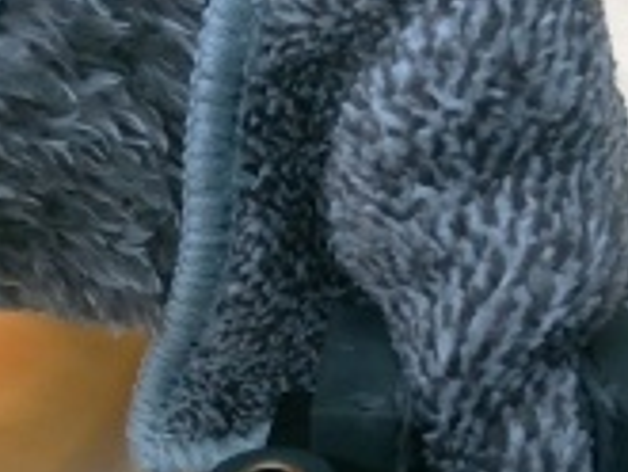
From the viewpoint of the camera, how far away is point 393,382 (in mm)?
77

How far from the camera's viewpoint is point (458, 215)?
7.7 cm

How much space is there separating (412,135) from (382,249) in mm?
11

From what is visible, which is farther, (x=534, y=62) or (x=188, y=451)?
(x=188, y=451)

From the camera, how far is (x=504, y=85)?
0.076m

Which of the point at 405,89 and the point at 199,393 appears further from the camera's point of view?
the point at 199,393

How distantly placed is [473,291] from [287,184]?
0.080ft

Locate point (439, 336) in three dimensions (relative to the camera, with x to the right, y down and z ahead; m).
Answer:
(0.012, 0.010, 0.077)

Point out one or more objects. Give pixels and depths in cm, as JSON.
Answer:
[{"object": "cloth", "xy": [431, 161], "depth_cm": 7.7}]

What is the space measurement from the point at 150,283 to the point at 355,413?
1.62 inches

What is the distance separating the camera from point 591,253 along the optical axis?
0.077 meters

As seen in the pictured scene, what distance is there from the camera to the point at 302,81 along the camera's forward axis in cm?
8.4

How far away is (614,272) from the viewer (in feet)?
0.260

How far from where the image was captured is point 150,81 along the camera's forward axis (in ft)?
0.310

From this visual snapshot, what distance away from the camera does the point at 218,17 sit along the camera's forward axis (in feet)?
0.274

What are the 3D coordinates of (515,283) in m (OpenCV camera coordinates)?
(0.019, 0.004, 0.076)
